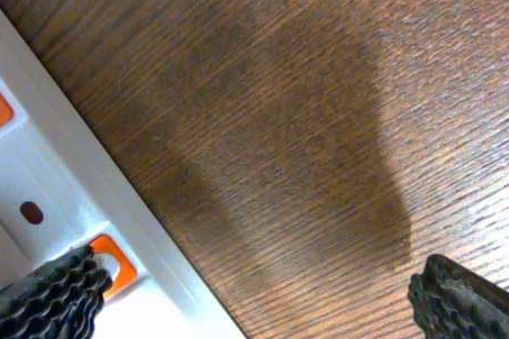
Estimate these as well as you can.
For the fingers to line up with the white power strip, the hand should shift 2.7 inches to the left.
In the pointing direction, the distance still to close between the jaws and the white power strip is 0.5 inches.
